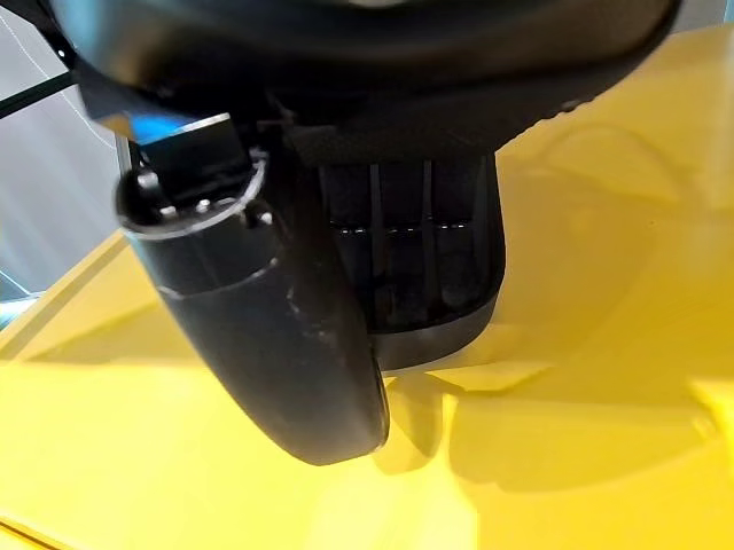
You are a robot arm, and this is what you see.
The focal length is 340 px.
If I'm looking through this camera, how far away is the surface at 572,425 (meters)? Roughly 0.115 m from the viewpoint.
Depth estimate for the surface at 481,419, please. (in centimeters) Depth: 12.6 cm.
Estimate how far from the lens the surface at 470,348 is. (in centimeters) It's about 14.8 cm away.
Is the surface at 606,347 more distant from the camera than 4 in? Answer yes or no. yes
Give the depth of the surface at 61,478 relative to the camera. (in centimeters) The surface at 61,478 sits about 17.4 cm away.
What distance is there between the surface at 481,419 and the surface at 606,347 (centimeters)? Estimated: 5.6 cm.
